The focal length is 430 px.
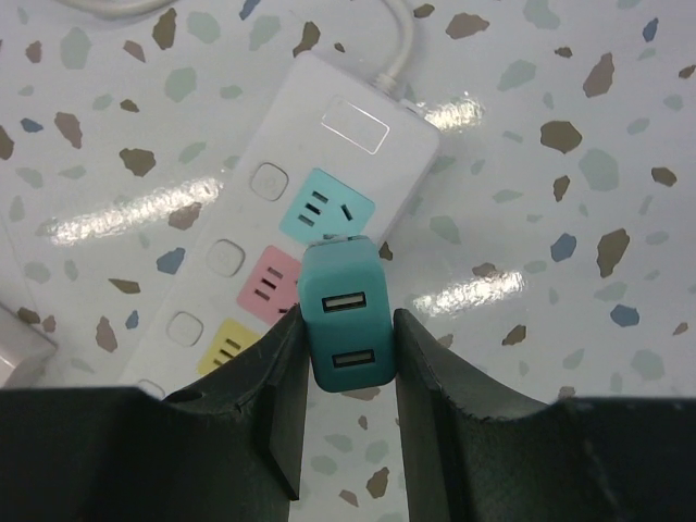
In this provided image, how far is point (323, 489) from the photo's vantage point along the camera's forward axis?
25.0 cm

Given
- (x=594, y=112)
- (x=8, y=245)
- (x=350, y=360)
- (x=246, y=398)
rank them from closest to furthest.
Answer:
(x=246, y=398)
(x=350, y=360)
(x=594, y=112)
(x=8, y=245)

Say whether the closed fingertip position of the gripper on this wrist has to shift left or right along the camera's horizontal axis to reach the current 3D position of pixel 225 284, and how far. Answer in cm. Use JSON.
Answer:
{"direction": "left", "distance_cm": 6.1}

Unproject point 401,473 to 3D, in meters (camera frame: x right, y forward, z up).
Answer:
(0.026, 0.247, -0.120)

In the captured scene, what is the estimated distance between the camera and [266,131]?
0.19 meters

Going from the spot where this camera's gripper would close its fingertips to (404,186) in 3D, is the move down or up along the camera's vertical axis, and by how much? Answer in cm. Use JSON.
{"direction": "up", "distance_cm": 5.5}

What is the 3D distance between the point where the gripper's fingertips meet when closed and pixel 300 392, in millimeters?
36

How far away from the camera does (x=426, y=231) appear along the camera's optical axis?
0.746 feet

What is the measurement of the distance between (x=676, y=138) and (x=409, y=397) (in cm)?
20.8

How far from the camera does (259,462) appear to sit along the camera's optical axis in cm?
7.3

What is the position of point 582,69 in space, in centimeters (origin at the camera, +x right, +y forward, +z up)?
(11.4, 21.3, 10.0)

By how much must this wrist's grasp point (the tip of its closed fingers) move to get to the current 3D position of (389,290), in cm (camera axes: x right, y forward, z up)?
(1.9, 8.3, 0.5)

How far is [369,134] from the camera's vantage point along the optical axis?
192mm

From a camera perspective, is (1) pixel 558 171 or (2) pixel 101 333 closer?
(1) pixel 558 171

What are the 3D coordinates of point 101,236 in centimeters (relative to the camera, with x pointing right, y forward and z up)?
(-14.1, 23.5, 1.7)

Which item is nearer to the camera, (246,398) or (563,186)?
(246,398)

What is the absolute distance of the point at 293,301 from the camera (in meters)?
0.20

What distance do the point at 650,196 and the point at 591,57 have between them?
78 millimetres

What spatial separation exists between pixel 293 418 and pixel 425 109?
0.17 meters

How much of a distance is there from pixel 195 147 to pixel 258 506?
0.20 meters

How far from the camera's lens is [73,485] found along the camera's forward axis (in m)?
0.03

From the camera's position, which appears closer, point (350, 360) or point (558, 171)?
point (350, 360)

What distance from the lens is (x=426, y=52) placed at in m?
0.21

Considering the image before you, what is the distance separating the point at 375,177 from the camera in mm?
195

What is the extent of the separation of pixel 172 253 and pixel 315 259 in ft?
0.45

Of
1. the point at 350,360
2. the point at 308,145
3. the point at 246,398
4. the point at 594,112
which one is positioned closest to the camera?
the point at 246,398
